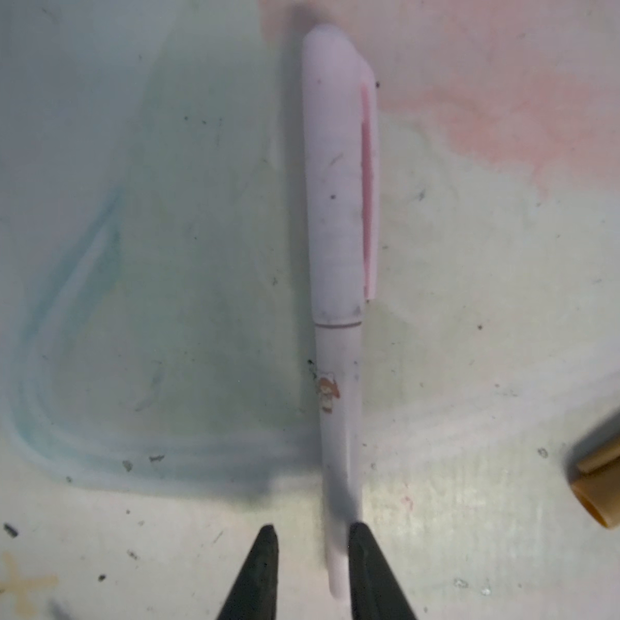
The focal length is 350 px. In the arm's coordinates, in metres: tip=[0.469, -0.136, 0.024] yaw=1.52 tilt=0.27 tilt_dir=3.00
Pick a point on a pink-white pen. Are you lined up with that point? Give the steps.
Pink-white pen: pixel (340, 82)
Where the gripper would land: (306, 509)
Offset right in the image ≈ 0.007 m
Offset up in the image ≈ 0.104 m
Image right, in the arm's axes = (cos(yaw), sin(yaw)) = (cos(1.52), sin(1.52)) = (0.051, 0.999)
Image up, in the arm's axes = (-sin(yaw), cos(yaw)) = (-0.999, 0.051)
Move = offset right × image right + offset up × image up = 0.007 × (0.051, 0.999) + 0.104 × (-0.999, 0.051) = (-0.104, 0.012) m
Target = tip + move = (0.469, -0.136) + (-0.104, 0.012) = (0.365, -0.124) m
Length of the move = √((-0.104)² + 0.012²) = 0.105 m
Lined up (within 0.02 m)? 0.105 ≥ 0.02, so no
